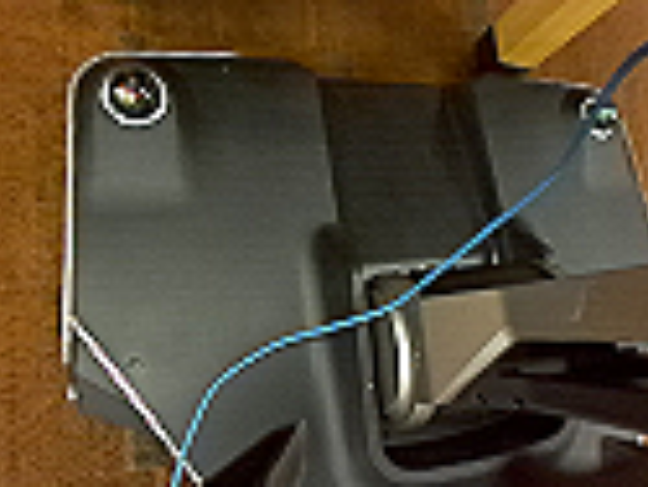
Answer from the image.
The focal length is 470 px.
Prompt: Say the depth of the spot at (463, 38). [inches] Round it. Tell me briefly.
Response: Around 35 inches.

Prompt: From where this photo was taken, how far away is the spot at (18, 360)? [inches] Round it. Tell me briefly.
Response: Somewhere near 25 inches.

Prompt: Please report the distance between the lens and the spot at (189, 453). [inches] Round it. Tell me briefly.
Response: 14 inches.

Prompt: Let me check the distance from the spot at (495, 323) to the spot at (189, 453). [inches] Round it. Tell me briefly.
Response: 10 inches or so.

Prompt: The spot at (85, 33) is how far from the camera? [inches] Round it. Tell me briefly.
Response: The spot at (85, 33) sits about 28 inches away.

